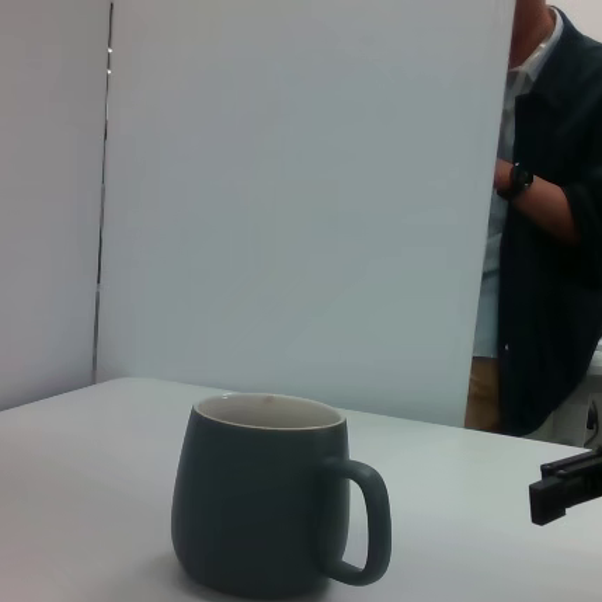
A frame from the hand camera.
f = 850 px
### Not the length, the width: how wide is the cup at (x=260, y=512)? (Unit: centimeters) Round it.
11 cm

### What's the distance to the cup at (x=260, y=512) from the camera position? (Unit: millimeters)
411 mm

